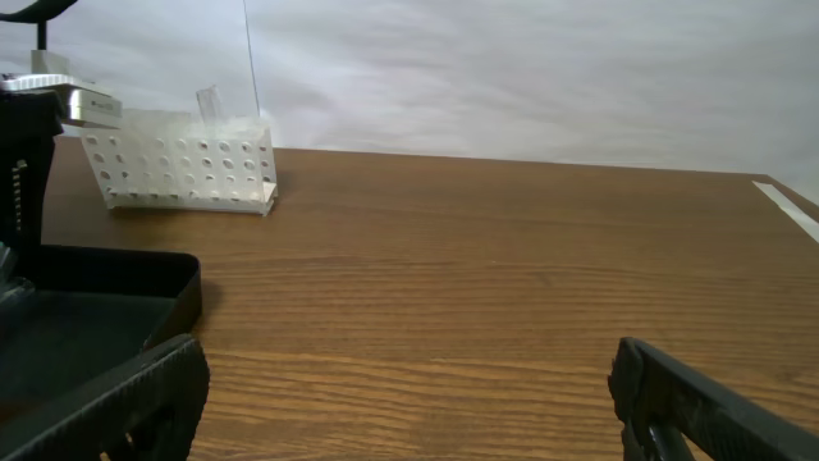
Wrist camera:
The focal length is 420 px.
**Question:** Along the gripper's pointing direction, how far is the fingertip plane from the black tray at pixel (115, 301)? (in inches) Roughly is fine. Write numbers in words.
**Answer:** Eight inches.

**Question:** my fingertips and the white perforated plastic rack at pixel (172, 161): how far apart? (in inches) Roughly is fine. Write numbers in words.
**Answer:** Seventeen inches.

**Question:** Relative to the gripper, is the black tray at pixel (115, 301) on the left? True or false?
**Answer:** True.

